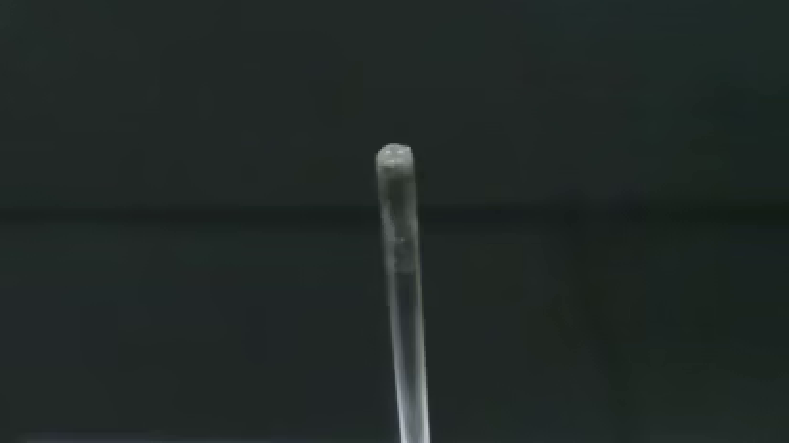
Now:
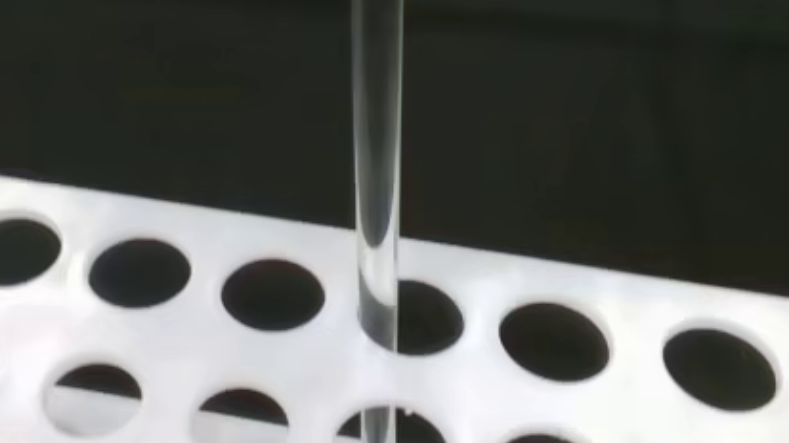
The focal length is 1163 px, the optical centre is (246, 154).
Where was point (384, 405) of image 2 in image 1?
out of view
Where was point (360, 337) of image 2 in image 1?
out of view
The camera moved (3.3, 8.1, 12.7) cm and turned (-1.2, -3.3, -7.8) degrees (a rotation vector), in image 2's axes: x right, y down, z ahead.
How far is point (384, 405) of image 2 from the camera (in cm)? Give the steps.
In image 1: out of view, so can't triangulate
Depth by eye ≈ 22.1 cm
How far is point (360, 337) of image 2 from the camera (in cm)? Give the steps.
In image 1: out of view, so can't triangulate
Depth by eye ≈ 23.1 cm
